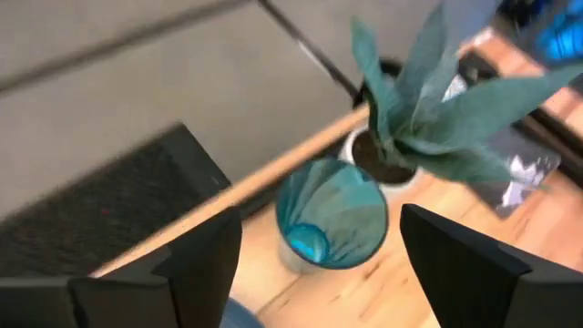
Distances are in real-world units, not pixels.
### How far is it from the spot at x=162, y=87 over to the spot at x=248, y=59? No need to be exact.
497 millimetres

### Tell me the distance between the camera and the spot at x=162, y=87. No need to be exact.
1554 millimetres

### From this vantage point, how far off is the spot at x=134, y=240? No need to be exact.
613 millimetres

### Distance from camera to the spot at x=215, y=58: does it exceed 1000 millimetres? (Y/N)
Y

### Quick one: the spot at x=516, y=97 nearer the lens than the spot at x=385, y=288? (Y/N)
Y

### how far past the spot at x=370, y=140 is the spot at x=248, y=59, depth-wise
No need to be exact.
1323 millimetres

